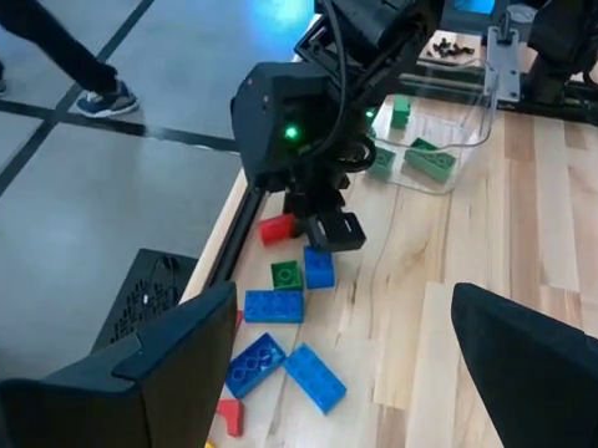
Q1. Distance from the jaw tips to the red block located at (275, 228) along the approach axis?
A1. 0.367 m.

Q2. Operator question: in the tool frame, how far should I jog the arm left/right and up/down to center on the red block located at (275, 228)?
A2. Left 0.052 m, down 0.114 m.

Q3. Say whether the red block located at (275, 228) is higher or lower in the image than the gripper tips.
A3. Higher.

